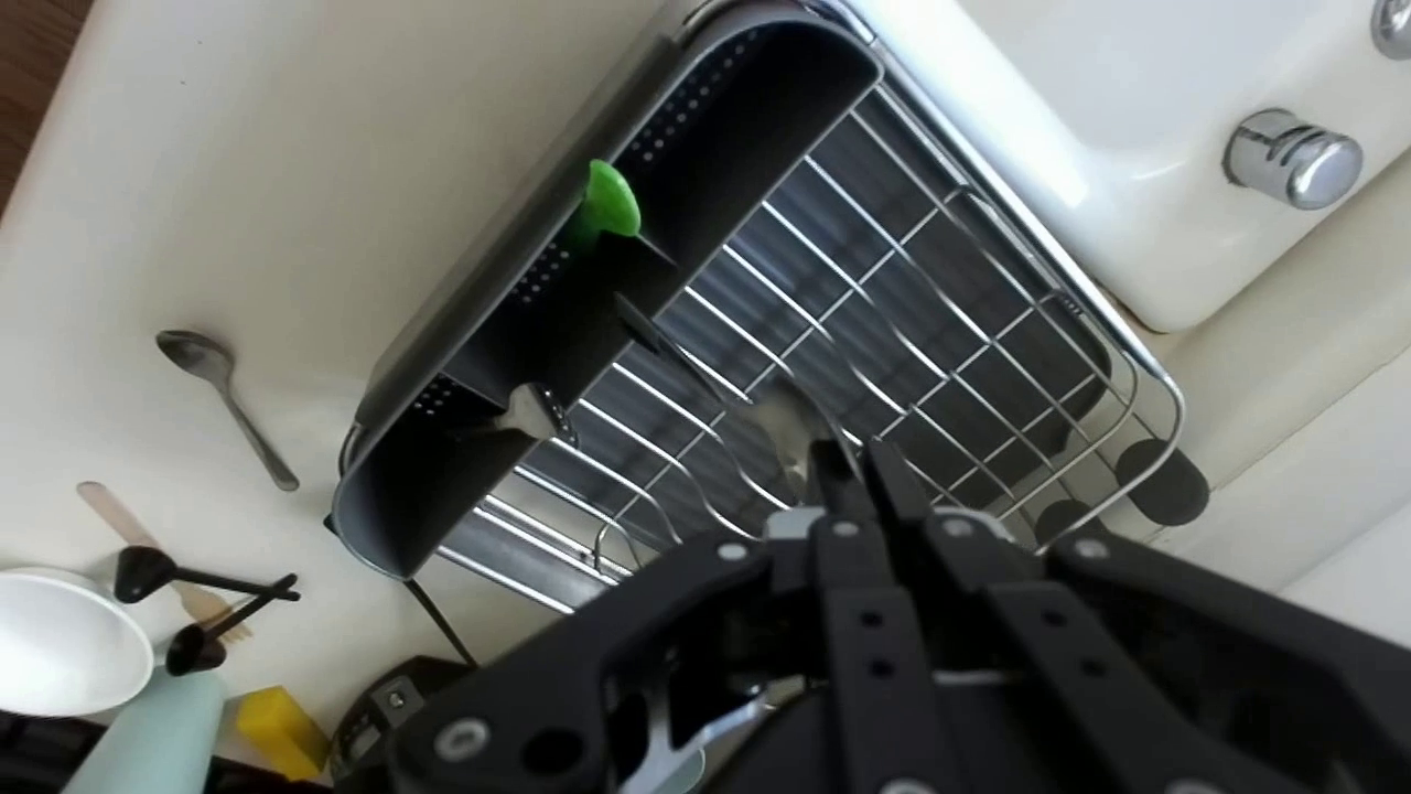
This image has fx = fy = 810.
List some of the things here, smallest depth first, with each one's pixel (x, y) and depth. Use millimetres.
green plastic utensil: [609, 204]; 272 mm
black utensil holder: [706, 126]; 370 mm
chrome faucet knob: [1291, 160]; 444 mm
metal dish rack: [890, 272]; 462 mm
white sink: [1115, 120]; 468 mm
light blue cup: [162, 741]; 560 mm
white bowl: [67, 647]; 565 mm
wooden fork: [204, 607]; 580 mm
yellow sponge: [289, 740]; 638 mm

